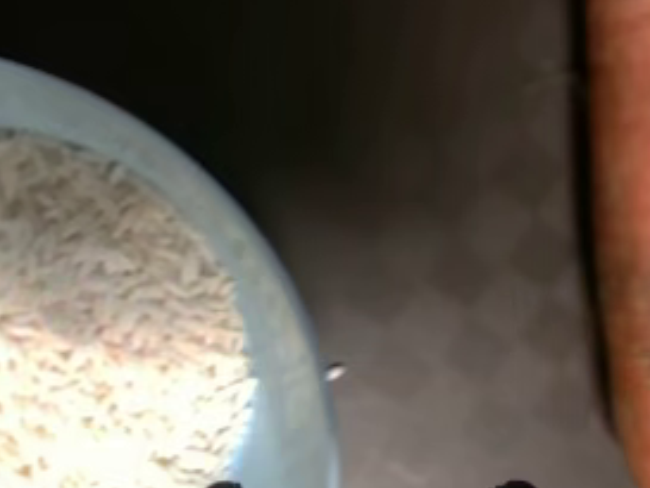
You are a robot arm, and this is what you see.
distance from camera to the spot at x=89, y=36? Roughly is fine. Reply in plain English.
Approximately 15 centimeters.

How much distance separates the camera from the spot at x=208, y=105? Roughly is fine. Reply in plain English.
The spot at x=208, y=105 sits about 15 centimeters away.

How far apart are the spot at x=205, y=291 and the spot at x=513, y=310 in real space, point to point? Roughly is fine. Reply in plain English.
About 6 centimeters apart.

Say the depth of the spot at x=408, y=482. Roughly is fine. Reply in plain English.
I'd say 17 centimeters.

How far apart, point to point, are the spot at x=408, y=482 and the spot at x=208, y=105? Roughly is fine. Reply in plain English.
Close to 9 centimeters.

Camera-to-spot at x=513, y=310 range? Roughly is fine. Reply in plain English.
Approximately 16 centimeters.

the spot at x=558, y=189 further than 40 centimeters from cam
no

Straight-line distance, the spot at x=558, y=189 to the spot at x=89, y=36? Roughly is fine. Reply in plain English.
Around 10 centimeters, point to point.

